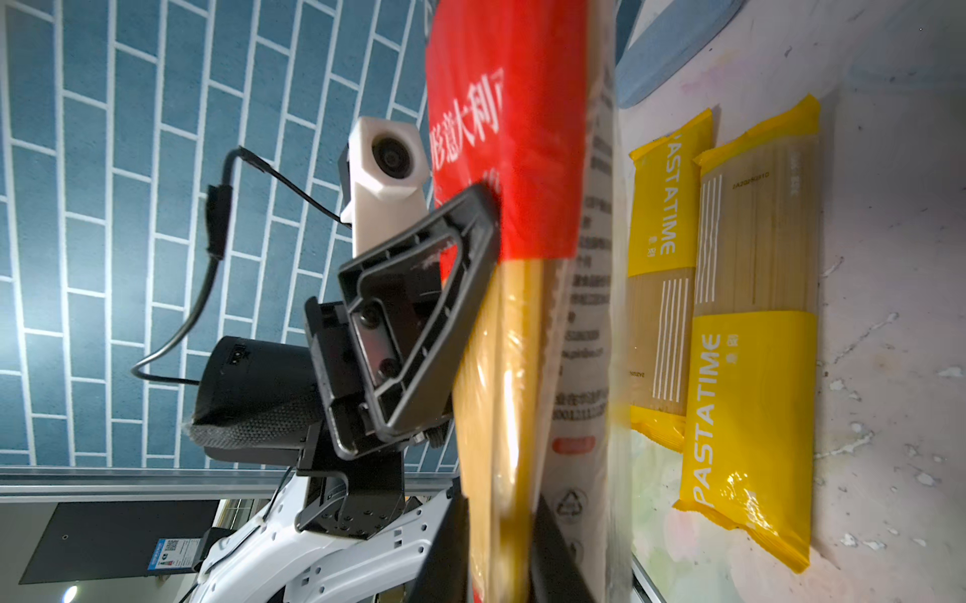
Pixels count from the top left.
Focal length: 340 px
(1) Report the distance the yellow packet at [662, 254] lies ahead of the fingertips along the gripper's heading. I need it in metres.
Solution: 0.275 m
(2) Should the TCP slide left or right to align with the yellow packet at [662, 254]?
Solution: Right
